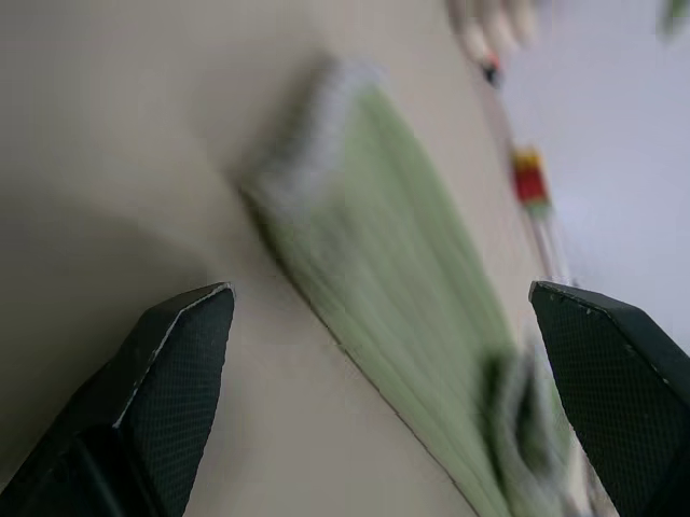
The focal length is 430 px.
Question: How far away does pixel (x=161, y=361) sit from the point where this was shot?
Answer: 2.5 inches

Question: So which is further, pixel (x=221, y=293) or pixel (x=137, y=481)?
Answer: Pixel (x=221, y=293)

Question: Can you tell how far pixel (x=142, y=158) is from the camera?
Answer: 3.4 inches

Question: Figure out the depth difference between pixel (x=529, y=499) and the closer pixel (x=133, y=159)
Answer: 5.3 inches

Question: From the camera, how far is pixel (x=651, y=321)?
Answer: 2.8 inches

